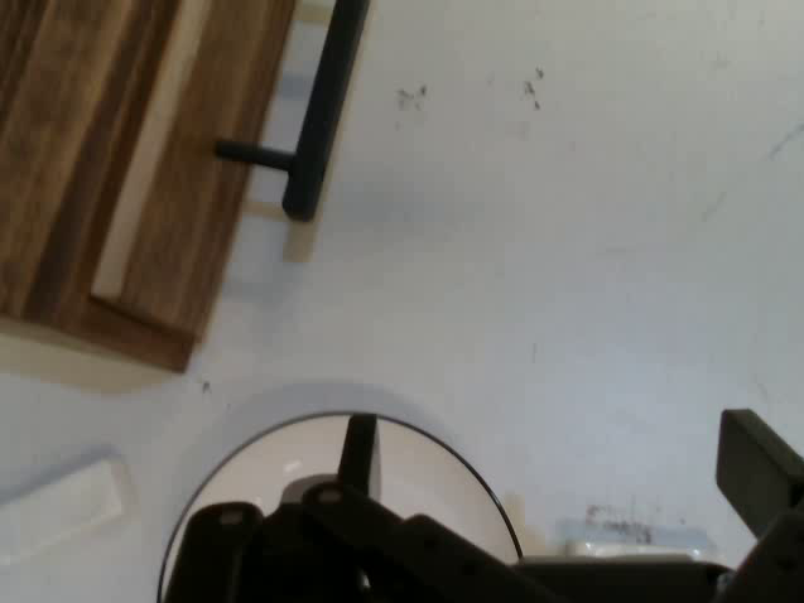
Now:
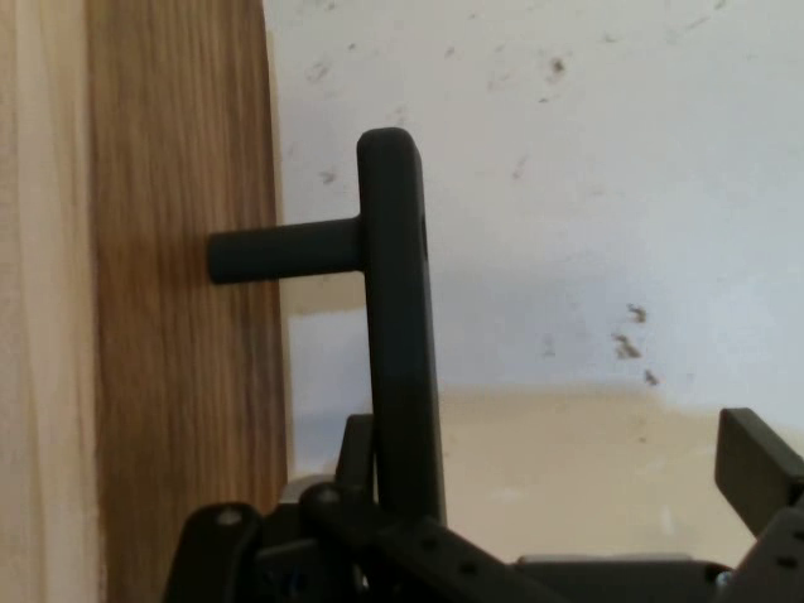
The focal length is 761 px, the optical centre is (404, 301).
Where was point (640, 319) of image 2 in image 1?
[540, 78]
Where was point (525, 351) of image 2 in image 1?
[478, 80]
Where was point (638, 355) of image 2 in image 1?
[534, 94]
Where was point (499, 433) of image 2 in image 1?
[451, 116]
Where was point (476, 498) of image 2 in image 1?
[429, 145]
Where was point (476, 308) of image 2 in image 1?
[459, 53]
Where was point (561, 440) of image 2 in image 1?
[482, 127]
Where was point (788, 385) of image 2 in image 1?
[602, 124]
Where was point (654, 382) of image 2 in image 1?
[538, 109]
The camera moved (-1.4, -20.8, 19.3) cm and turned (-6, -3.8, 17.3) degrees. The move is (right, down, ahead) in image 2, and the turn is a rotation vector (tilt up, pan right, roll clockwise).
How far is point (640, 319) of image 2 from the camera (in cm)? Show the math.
Same point in image 1: (540, 78)
Lens distortion: small
Without the rotation = (540, 78) rotated by (6, 3.8, -17.3) degrees = (510, -54)
Shift in y = -54 − 319 = -373 px
Pixels from centre = -54 − 301 = -355 px
Depth = (focal length × move down − pixels from centre × move ahead) ÷ shift = (761 × (-20.8) − (-355) × 19.3) ÷ (-373) = (-15828.8 − (-6851.5)) ÷ (-373) = -8977.3 ÷ (-373) = 24.1 cm
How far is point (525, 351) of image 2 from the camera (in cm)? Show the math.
Same point in image 1: (478, 80)
Lens distortion: small
Without the rotation = (478, 80) rotated by (6, 3.8, -17.3) degrees = (448, -30)
Shift in y = -30 − 351 = -381 px
Pixels from centre = -30 − 301 = -331 px
Depth = (focal length × move down − pixels from centre × move ahead) ÷ shift = (761 × (-20.8) − (-331) × 19.3) ÷ (-381) = (-15828.8 − (-6388.3)) ÷ (-381) = -9440.5 ÷ (-381) = 24.8 cm
